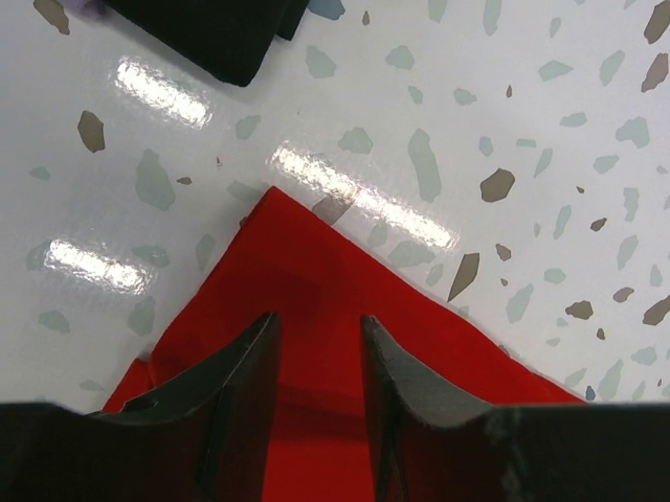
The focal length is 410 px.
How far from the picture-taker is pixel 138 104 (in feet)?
0.479

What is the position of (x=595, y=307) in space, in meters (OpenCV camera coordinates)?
(0.141, 0.030, 0.225)

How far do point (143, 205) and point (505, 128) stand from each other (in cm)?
15.9

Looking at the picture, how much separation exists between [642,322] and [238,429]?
252 mm

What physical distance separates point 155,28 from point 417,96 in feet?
0.335

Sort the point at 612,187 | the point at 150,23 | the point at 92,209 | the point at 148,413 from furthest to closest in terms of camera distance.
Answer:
1. the point at 612,187
2. the point at 92,209
3. the point at 150,23
4. the point at 148,413

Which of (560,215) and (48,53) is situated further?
(560,215)

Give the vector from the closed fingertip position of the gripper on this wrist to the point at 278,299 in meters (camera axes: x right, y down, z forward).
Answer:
(-0.019, -0.005, 0.026)

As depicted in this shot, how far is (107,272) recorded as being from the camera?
0.156 metres

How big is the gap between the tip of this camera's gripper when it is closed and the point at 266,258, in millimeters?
38

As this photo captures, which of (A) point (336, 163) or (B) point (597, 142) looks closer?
(A) point (336, 163)

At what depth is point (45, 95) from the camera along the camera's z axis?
0.138 m

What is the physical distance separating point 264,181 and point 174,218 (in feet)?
0.124

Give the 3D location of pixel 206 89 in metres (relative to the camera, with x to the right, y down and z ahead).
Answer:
(-0.050, -0.061, 0.151)

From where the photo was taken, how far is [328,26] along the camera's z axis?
15.7 cm

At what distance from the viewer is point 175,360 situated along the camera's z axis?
167mm

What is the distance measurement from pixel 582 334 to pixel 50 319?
25.8cm

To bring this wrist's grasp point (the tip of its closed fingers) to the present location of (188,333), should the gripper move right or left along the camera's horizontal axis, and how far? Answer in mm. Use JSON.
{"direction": "left", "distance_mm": 55}

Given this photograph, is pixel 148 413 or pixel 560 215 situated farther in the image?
pixel 560 215

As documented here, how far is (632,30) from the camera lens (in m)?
0.192

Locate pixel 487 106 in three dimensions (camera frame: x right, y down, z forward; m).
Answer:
(0.065, -0.066, 0.182)

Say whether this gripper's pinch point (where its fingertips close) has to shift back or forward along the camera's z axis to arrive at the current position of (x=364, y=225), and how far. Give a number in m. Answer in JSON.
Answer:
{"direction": "forward", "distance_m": 0.031}

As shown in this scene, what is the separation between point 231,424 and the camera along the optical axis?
3.04 inches

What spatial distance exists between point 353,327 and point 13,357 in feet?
0.442

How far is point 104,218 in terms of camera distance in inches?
5.97

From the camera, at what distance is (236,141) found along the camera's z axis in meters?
0.158

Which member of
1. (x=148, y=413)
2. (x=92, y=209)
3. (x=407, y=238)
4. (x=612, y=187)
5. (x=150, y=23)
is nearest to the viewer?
(x=148, y=413)
